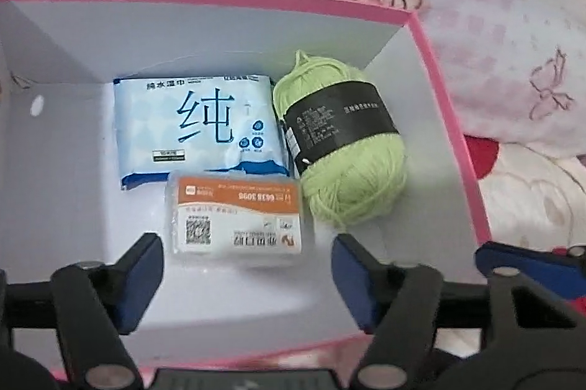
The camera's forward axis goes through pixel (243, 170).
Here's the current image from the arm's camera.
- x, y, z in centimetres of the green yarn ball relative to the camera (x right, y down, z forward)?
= [6.8, 1.3, 29.2]
